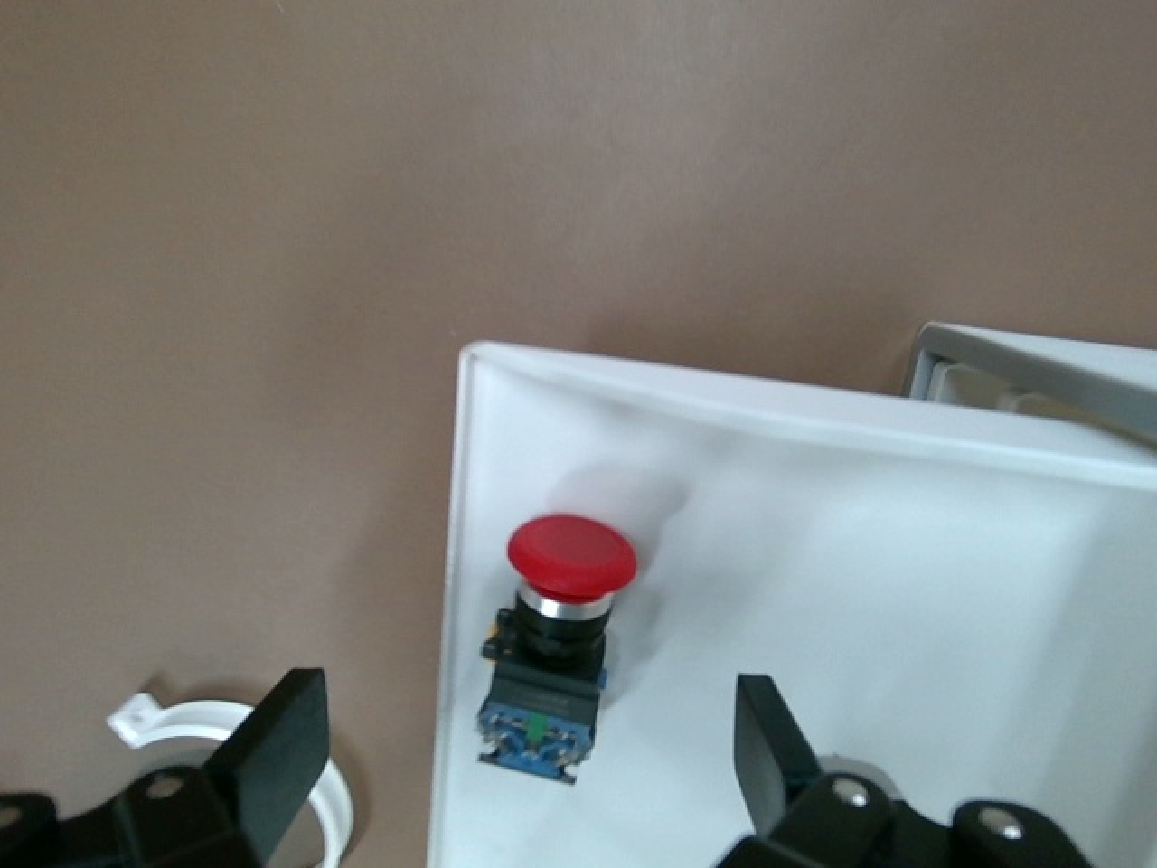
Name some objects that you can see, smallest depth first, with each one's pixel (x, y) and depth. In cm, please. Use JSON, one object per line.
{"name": "red emergency stop button", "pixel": [568, 559], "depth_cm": 20.4}
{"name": "white plastic tray", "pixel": [960, 604], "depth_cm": 21.0}
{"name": "white curved plastic part", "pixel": [141, 720], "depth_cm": 43.7}

